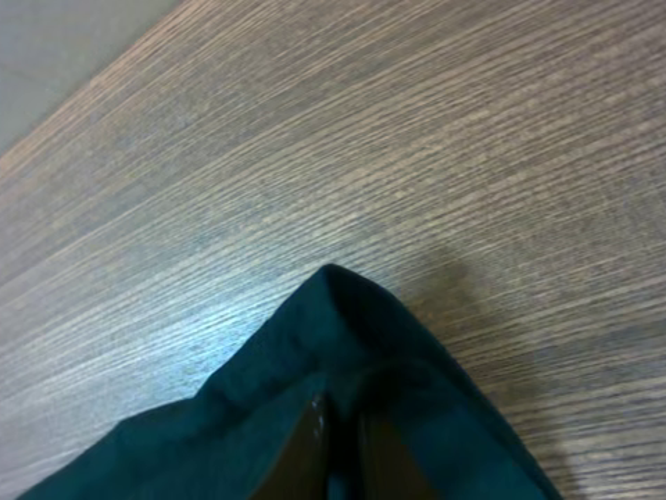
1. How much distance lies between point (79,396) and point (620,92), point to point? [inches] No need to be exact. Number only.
11
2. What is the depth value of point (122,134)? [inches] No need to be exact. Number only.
10
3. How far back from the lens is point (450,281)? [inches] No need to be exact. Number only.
6
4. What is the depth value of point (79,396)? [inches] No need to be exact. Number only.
9
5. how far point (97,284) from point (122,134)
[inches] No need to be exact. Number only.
3
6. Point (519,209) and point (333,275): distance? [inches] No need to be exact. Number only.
3
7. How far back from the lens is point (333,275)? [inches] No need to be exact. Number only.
7
